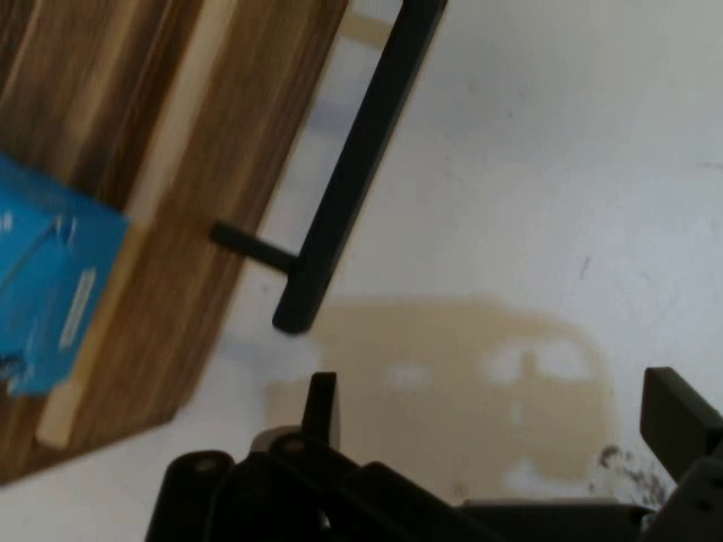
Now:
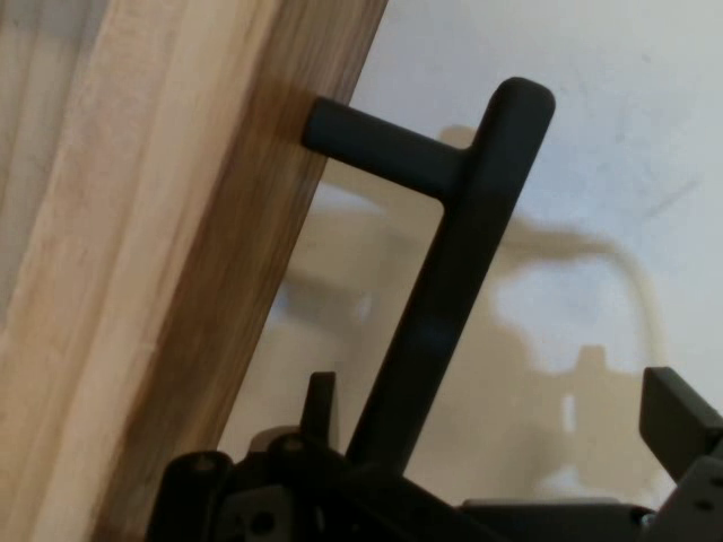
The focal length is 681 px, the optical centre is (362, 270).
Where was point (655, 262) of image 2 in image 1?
out of view
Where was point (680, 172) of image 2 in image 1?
out of view
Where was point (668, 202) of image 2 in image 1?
out of view
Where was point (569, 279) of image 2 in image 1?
out of view
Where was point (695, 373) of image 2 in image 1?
out of view
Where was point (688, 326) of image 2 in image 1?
out of view
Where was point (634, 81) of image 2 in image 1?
out of view
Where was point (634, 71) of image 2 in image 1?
out of view
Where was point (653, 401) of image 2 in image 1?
on the gripper
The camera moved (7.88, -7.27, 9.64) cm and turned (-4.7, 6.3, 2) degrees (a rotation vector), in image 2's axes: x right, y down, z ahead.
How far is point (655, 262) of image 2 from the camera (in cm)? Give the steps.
In image 1: out of view, so can't triangulate
Estimated depth ~ 22.9 cm
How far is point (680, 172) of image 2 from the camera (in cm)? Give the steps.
In image 1: out of view, so can't triangulate
Estimated depth ~ 22.6 cm
